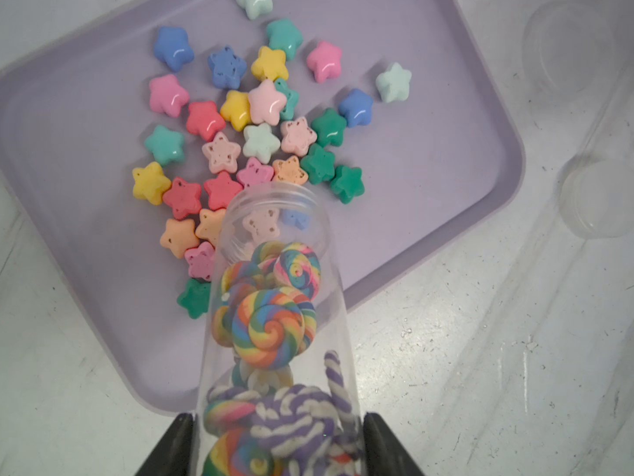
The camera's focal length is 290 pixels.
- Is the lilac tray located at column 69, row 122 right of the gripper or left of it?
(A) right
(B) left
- (B) left
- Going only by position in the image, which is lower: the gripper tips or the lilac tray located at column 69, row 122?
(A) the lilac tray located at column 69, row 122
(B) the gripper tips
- (B) the gripper tips
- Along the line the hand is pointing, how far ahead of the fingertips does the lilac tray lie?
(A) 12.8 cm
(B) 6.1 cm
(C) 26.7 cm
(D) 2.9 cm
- (A) 12.8 cm
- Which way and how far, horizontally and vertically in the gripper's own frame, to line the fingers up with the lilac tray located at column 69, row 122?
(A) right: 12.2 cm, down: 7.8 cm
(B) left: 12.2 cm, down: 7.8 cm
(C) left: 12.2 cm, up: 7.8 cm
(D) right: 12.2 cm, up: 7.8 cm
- (C) left: 12.2 cm, up: 7.8 cm
